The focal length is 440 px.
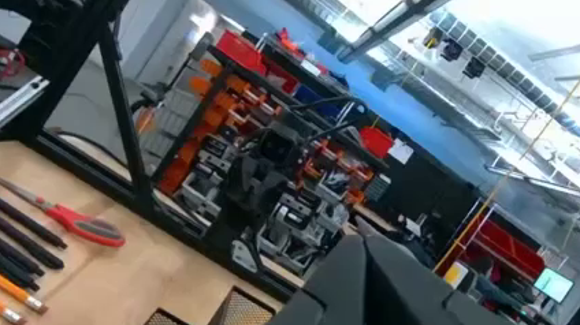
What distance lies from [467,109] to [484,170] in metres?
0.671

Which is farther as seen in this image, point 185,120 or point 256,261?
point 185,120

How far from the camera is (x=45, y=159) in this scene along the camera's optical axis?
2.374ft

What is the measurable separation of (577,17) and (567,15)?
8.3cm

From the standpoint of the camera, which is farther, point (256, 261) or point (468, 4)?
point (468, 4)

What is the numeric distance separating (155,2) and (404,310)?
17.393ft

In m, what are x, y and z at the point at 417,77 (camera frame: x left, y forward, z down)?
(-1.361, 4.668, -0.905)

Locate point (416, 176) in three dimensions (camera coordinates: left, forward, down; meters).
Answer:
(-1.200, 4.138, 0.137)

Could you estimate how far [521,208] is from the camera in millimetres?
4538

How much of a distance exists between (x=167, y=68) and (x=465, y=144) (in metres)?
3.285

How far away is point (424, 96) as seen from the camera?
466.8 cm

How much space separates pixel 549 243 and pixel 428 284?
5.257 m

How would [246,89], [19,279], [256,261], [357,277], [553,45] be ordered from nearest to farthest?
[357,277], [19,279], [256,261], [246,89], [553,45]

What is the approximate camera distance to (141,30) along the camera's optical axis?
486.7cm

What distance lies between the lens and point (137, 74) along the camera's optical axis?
4.854 meters

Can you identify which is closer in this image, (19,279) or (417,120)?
(19,279)

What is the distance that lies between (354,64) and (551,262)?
115.39 inches

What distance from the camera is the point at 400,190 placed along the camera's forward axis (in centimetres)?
412.8

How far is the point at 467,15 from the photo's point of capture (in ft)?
13.118

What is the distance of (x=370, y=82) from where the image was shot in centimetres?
475.3

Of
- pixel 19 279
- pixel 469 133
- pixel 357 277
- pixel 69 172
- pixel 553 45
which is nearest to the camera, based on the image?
pixel 357 277

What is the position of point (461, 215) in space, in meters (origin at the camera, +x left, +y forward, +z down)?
(-1.632, 4.110, 0.500)

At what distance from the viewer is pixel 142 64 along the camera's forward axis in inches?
191.33
